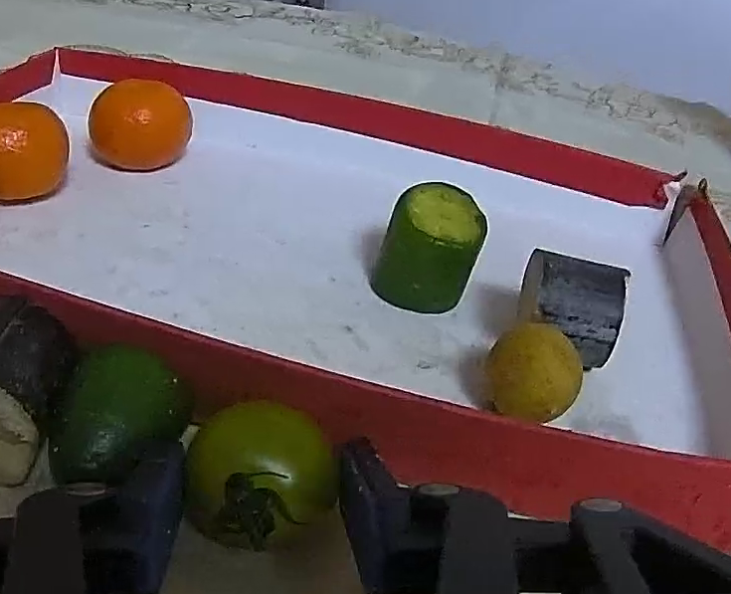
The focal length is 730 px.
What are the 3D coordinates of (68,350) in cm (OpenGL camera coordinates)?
(-7.2, -1.3, -17.1)

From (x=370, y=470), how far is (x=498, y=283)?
173 mm

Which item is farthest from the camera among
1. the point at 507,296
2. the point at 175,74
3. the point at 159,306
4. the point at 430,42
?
the point at 430,42

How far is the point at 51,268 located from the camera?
23.4 cm

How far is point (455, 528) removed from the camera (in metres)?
0.087

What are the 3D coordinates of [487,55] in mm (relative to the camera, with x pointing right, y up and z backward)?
(108, 203, -607)

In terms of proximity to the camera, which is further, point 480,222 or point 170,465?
point 480,222

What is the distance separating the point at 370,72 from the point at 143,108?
0.788 ft

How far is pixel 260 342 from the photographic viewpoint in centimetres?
22.6

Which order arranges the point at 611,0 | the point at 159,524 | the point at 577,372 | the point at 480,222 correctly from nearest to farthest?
the point at 159,524 → the point at 577,372 → the point at 480,222 → the point at 611,0

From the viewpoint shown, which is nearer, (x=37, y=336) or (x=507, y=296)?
(x=37, y=336)

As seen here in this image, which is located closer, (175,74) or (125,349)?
(125,349)

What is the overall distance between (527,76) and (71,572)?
1.840 ft

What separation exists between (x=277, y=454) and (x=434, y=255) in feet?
0.355

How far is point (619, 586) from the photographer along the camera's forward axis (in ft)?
0.237

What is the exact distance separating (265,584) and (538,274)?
125 mm

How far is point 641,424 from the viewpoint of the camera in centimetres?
22.5

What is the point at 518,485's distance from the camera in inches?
6.98

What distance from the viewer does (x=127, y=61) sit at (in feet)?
1.099

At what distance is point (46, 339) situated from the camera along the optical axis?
166 mm

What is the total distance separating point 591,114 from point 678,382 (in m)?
0.317

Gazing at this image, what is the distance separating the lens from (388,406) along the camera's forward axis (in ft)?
0.555

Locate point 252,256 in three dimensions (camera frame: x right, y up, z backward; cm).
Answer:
(-4.0, 1.5, -26.4)
